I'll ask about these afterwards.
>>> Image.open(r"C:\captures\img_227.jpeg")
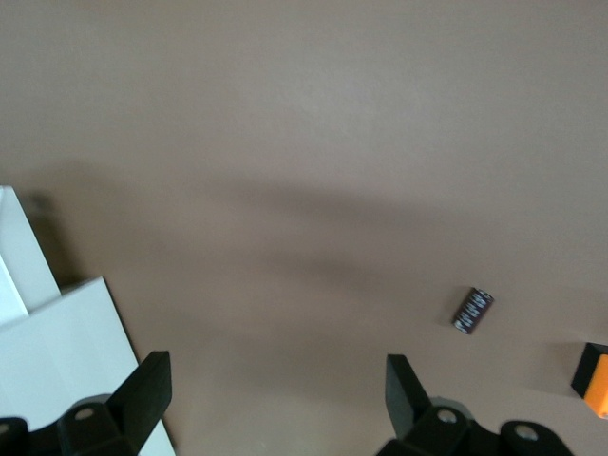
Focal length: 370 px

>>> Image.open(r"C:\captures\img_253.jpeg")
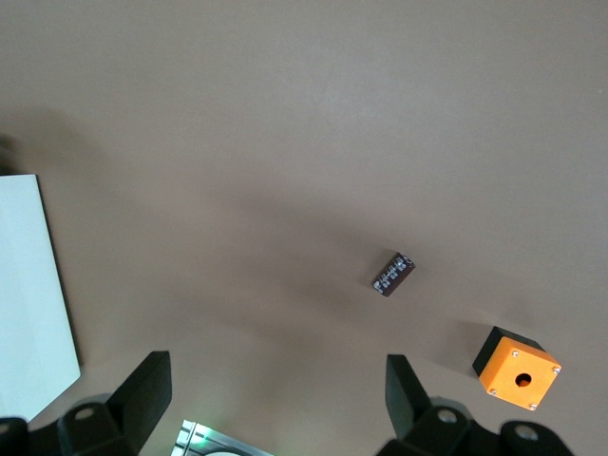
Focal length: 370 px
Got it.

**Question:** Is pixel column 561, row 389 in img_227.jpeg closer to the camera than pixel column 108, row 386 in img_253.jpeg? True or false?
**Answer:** true

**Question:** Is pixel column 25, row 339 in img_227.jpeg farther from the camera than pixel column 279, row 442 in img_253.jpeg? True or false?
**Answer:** false

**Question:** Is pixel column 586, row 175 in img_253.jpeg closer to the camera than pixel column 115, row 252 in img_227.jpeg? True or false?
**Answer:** true

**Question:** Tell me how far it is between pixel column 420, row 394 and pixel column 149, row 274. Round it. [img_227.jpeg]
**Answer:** 54 centimetres

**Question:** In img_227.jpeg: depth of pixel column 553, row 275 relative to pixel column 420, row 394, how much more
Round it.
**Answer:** 40 centimetres

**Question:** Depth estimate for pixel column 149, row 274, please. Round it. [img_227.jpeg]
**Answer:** 58 centimetres

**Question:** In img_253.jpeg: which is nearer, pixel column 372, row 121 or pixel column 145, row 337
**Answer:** pixel column 372, row 121

